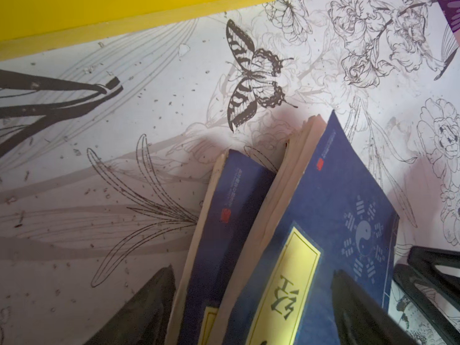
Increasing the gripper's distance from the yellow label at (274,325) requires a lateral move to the left.
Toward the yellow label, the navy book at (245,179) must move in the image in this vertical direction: down.
